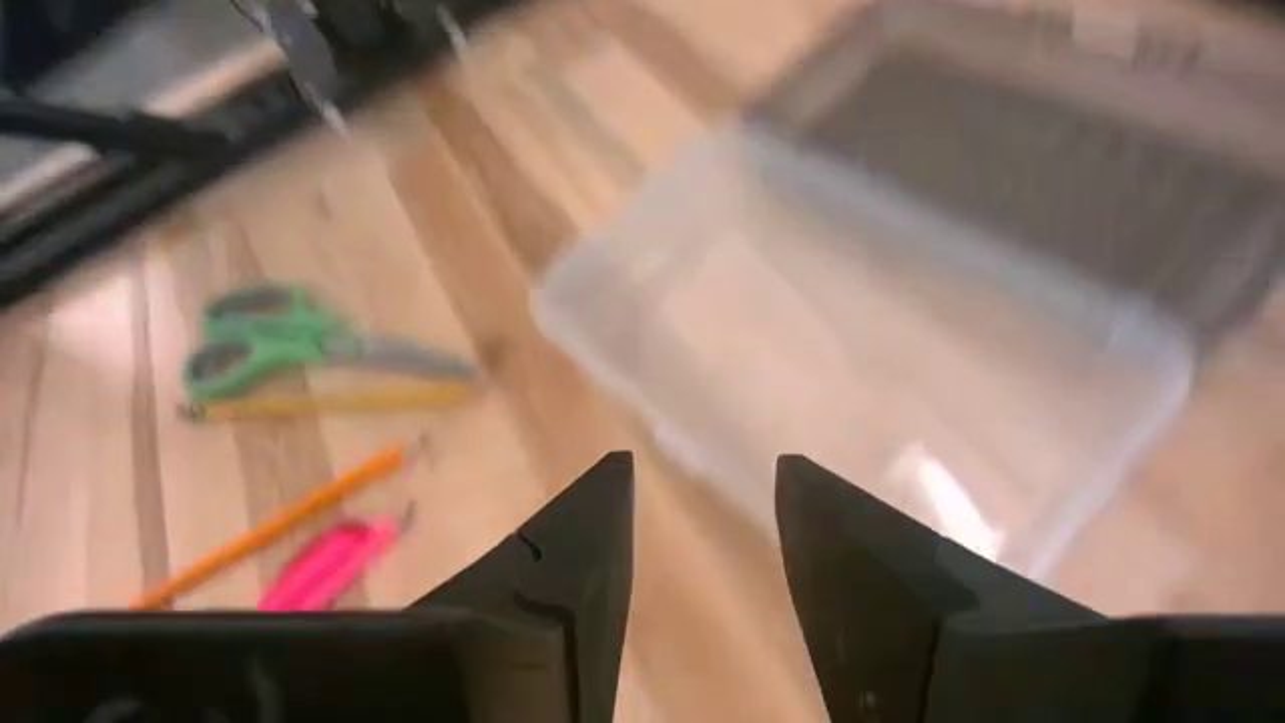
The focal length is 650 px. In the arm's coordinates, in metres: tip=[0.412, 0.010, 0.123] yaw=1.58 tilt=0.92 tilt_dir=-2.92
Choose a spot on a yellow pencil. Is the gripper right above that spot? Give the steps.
Yellow pencil: at (444, 392)
Where the gripper would land: (782, 617)
Offset right in the image ≈ -0.151 m
Offset up in the image ≈ 0.111 m
Image right, in the arm's axes = (cos(yaw), sin(yaw)) = (cos(1.58), sin(1.58)) = (-0.009, 1.000)
Image up, in the arm's axes = (-sin(yaw), cos(yaw)) = (-1.000, -0.009)
Move = offset right · image right + offset up · image up = -0.151 · (-0.009, 1.000) + 0.111 · (-1.000, -0.009) = (-0.110, -0.152) m
Goal = tip + move = (0.412, 0.010) + (-0.110, -0.152) = (0.302, -0.142) m
Distance to move = √((-0.110)² + (-0.152)²) = 0.188 m
Lined up (within 0.02 m)? 0.188 ≥ 0.02, so no
